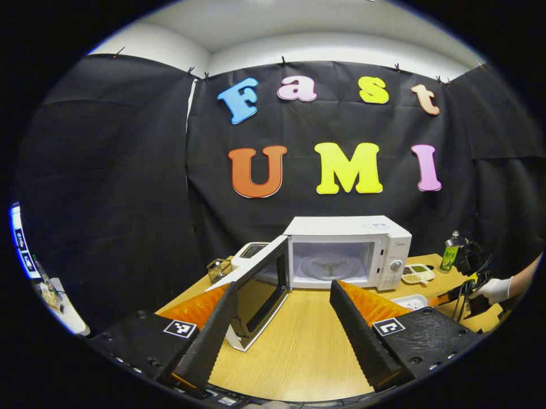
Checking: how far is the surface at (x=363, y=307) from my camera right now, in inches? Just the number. 3.5
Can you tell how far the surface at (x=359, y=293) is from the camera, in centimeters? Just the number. 10.5
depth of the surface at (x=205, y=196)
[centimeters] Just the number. 90.7
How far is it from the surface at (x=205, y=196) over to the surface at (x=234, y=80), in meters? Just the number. 0.829
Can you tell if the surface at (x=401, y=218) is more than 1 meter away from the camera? nope
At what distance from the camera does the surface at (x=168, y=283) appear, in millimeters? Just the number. 761
